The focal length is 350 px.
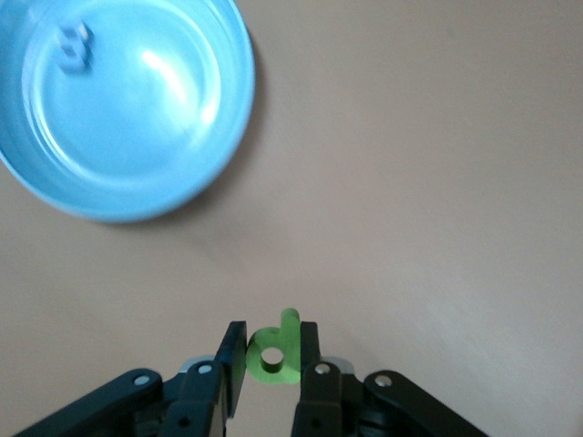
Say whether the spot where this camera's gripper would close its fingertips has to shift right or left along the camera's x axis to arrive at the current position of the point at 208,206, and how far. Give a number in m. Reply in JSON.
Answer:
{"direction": "left", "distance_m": 0.055}

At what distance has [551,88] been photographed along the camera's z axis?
25.6cm

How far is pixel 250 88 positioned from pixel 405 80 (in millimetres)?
115

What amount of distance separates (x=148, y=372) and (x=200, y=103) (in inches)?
8.06

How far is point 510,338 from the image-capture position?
10.25 inches

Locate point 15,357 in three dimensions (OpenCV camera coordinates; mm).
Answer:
(-219, 106, 276)

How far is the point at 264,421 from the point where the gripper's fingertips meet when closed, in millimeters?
140

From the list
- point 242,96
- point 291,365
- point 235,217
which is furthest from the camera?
point 235,217

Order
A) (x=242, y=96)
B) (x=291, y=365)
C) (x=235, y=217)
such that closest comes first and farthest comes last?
(x=291, y=365), (x=242, y=96), (x=235, y=217)

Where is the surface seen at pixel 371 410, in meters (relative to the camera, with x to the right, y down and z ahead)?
(0.023, 0.057, 0.106)

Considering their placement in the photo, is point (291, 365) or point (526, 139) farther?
point (526, 139)

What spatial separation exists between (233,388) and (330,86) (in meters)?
0.21

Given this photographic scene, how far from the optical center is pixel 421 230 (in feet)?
0.86

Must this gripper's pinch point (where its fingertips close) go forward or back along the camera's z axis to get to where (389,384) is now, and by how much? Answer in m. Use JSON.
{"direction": "back", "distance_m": 0.057}

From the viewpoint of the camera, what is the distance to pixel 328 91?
0.26 m

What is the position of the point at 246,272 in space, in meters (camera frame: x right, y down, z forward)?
(-0.036, 0.038, 0.267)

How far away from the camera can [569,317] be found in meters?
0.26

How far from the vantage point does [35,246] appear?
27.4 cm

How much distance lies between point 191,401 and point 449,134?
246mm

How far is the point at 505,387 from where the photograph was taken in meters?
0.26

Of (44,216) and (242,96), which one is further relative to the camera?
(44,216)

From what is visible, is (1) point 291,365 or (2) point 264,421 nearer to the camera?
(1) point 291,365

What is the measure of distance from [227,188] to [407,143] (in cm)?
13.8

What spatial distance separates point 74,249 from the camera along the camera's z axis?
273 millimetres

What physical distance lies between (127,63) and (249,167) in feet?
0.40

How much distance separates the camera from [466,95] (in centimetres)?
25.9

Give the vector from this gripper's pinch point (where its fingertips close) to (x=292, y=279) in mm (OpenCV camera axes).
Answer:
(9, -19, 102)
